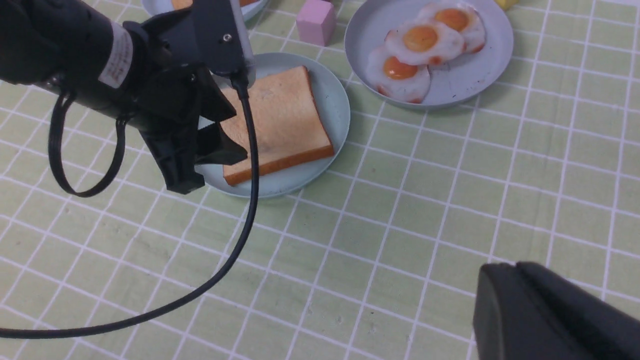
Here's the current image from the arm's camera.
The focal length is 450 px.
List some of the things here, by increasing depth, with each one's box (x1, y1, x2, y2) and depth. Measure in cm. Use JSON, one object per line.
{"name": "slice of bread", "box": [221, 66, 334, 186], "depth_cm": 47.9}
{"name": "gray plate", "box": [344, 0, 514, 109], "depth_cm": 50.6}
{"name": "gray plate", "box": [196, 52, 350, 198], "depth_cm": 50.8}
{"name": "fried egg", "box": [365, 45, 431, 104], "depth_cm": 51.1}
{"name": "fried egg", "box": [384, 18, 464, 66], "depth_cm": 51.3}
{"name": "pink block", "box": [296, 0, 336, 46], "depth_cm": 52.6}

